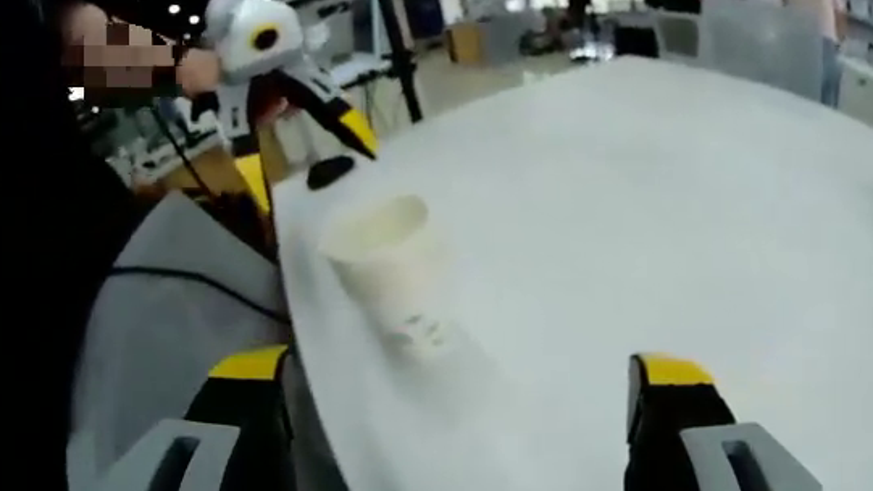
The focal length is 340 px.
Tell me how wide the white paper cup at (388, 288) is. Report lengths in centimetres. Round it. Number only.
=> 6
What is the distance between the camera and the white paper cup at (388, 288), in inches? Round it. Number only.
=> 8
